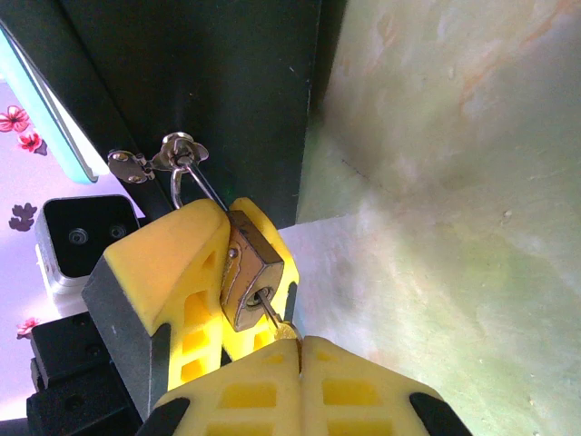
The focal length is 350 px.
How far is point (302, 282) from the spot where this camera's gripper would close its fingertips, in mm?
187

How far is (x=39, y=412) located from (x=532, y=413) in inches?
5.81

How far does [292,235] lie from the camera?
0.28 meters

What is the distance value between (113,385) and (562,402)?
0.458 ft

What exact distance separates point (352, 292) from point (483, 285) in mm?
94

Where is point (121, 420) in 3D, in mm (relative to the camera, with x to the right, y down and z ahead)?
(-62, 73, 127)

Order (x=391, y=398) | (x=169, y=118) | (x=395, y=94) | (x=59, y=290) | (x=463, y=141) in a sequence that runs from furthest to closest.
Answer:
(x=59, y=290)
(x=169, y=118)
(x=395, y=94)
(x=463, y=141)
(x=391, y=398)

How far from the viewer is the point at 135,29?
99 mm

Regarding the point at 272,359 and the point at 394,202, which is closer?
the point at 272,359

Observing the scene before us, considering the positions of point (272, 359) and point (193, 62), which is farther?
point (193, 62)

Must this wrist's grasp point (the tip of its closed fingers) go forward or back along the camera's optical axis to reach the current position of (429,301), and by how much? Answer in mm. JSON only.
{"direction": "forward", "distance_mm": 22}

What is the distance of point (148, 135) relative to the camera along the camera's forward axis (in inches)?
5.21

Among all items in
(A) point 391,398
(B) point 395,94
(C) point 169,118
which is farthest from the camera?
(C) point 169,118

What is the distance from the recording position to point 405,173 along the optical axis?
0.365 feet

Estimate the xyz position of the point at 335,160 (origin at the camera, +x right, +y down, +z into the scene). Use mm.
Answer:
(20, -27, 163)

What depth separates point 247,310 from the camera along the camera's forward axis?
0.11 meters

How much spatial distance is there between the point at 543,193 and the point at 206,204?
0.282 feet

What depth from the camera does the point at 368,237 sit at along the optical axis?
0.487 ft

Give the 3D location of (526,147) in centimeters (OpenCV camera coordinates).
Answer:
(4.6, -1.4, 6.9)

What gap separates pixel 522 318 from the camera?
8.0 cm

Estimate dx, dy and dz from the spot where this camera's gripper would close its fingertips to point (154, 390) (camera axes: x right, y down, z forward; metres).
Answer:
(-0.042, 0.014, 0.010)

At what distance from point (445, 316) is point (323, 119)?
0.331 ft

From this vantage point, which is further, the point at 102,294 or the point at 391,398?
the point at 102,294

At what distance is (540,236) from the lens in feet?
0.23

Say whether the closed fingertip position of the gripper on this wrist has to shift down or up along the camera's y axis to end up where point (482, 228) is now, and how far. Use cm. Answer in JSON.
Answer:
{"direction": "up", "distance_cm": 3.4}

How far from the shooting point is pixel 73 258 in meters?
0.16

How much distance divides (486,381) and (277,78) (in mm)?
119
